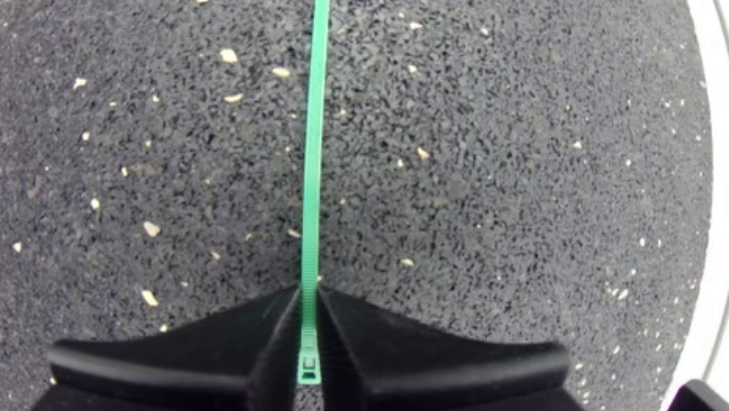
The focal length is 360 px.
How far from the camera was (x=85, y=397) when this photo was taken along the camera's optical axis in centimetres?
3.1

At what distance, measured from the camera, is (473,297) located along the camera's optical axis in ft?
0.419

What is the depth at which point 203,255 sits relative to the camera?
11.1 centimetres

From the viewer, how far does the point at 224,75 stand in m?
0.108

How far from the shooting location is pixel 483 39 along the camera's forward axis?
0.401ft

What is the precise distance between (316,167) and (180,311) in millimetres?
71

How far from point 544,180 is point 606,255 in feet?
0.181

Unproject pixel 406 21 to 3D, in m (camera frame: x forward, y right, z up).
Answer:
(0.117, 0.017, 0.067)

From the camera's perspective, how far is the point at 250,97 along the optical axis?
11.0 centimetres

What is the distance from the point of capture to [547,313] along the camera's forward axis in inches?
5.29

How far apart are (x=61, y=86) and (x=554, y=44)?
0.207 metres

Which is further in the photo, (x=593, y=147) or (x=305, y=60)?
(x=593, y=147)

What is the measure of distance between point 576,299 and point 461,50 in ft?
0.384

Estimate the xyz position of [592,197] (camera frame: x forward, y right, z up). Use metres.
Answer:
(0.135, 0.102, 0.003)

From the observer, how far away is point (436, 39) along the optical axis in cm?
11.9

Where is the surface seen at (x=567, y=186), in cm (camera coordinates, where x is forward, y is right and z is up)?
(13.2, 8.6, 0.7)

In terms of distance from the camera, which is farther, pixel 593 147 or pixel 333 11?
pixel 593 147

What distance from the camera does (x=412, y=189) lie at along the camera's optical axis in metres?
0.121

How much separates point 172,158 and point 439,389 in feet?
0.355
